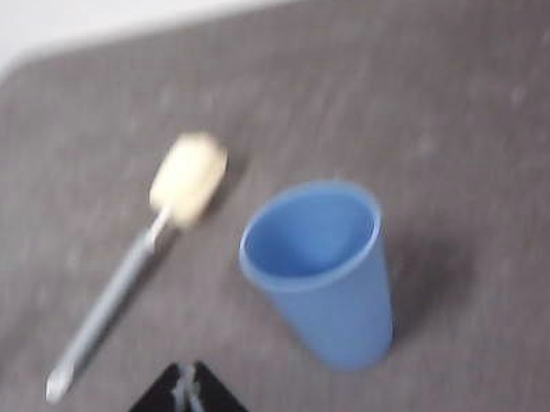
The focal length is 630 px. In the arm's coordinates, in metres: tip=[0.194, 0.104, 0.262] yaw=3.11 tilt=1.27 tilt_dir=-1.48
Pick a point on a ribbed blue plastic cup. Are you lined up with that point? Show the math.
Ribbed blue plastic cup: pixel (310, 252)
Going straight down, the gripper lands: below the picture
Offset right in the picture ≈ 0.019 m
Offset up in the picture ≈ 0.237 m
Picture right, in the arm's axes = (cos(yaw), sin(yaw)) = (cos(3.11), sin(3.11)) = (-1.000, 0.032)
Picture up, in the arm's axes = (-sin(yaw), cos(yaw)) = (-0.032, -1.000)
Move = offset right × picture right + offset up × picture up = 0.019 × (-1.000, 0.032) + 0.237 × (-0.032, -1.000) = (-0.027, -0.236) m
Goal = tip + move = (0.194, 0.104) + (-0.027, -0.236) = (0.167, -0.132) m
Length of the move = √((-0.027)² + (-0.236)²) = 0.238 m
Lined up (within 0.02 m)? 0.238 ≥ 0.02, so no
